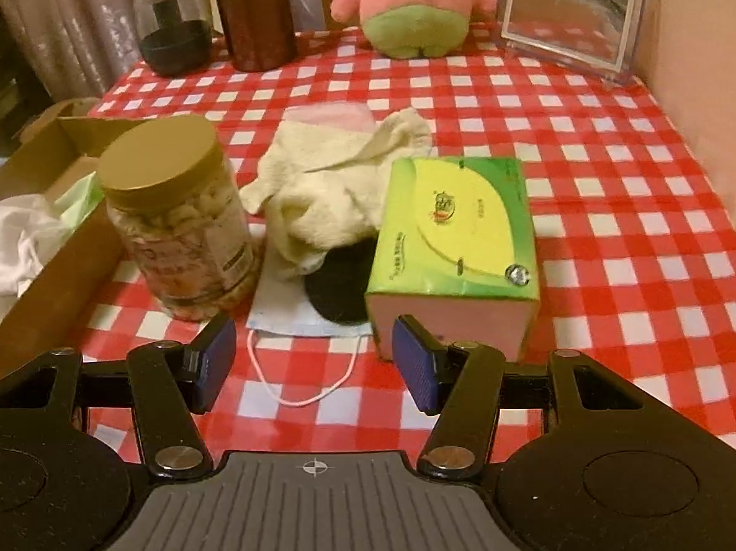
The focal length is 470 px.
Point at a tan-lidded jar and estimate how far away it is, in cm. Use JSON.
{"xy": [172, 196], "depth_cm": 28.7}
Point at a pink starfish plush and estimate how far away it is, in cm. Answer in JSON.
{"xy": [413, 6], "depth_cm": 57.3}
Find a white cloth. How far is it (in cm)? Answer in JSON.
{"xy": [27, 230], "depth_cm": 39.1}
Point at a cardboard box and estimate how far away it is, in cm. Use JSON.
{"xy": [455, 261], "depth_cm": 25.0}
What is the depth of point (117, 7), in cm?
169.5
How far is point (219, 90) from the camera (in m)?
0.665
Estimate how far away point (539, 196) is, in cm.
39.4
